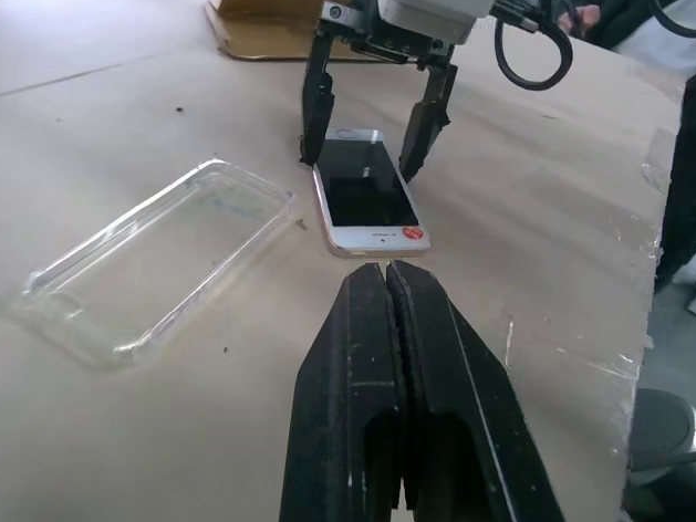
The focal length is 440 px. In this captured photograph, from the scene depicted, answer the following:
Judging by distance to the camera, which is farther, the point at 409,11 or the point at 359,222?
the point at 359,222

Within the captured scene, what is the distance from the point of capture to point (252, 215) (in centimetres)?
21.5

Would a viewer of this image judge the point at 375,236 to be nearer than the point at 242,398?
No

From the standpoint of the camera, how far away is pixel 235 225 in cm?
20.8

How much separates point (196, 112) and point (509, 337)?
0.725 feet

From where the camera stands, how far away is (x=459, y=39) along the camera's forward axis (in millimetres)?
187

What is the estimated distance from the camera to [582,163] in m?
0.326

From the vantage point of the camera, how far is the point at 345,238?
0.218 m

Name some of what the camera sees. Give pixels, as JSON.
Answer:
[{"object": "phone", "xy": [364, 197]}]

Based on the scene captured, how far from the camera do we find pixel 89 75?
27.6 centimetres

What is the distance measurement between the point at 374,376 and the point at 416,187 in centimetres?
21.2

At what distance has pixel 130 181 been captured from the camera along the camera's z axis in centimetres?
21.2

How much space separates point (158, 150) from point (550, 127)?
0.302 metres

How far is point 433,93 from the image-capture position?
0.246 m

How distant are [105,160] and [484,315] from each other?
201 millimetres

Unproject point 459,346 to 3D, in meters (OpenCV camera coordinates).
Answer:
(0.017, 0.013, 0.066)

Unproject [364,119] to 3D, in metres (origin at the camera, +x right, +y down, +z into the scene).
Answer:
(0.012, -0.099, 0.305)

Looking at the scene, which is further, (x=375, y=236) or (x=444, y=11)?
(x=375, y=236)
